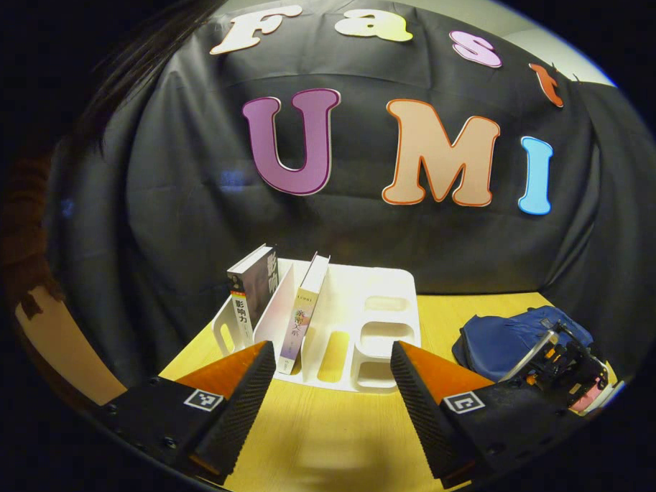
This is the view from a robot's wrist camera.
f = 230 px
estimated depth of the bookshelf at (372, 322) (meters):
0.352
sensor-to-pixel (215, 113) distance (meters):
0.463
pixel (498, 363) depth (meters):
0.313
